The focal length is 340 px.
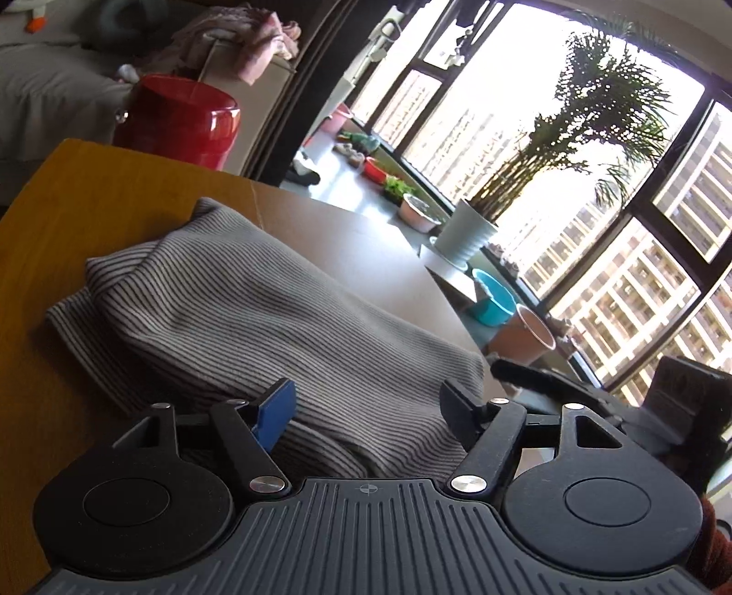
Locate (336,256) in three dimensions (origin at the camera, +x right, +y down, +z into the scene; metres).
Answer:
(-0.036, -0.054, 0.401)

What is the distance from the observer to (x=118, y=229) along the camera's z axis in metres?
0.234

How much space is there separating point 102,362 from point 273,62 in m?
0.876

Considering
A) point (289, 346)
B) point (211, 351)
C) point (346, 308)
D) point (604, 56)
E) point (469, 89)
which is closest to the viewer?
point (211, 351)

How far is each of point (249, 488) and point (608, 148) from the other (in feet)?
7.709

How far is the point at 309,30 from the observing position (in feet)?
2.718

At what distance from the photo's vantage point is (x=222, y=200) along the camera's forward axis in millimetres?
353

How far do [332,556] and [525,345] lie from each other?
1758 mm

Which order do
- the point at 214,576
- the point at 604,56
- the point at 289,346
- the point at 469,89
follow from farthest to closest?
the point at 469,89, the point at 604,56, the point at 289,346, the point at 214,576

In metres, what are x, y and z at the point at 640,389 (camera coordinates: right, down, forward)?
(1.620, 0.512, 1.504)

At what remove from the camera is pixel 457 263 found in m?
2.147

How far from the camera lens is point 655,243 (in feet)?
4.849

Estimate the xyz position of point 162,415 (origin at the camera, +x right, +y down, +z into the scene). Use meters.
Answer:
(-0.058, 0.032, 0.081)

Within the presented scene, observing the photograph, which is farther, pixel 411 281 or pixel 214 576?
pixel 411 281

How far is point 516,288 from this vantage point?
2.093m

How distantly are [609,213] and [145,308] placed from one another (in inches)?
89.78

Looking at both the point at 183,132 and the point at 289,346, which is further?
the point at 183,132

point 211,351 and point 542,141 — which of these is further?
point 542,141

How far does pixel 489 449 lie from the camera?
0.074 meters

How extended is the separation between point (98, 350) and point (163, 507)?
0.156 metres

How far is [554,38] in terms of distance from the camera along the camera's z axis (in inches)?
71.40

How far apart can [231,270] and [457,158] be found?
9.290 ft

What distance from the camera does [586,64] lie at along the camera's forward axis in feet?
4.720
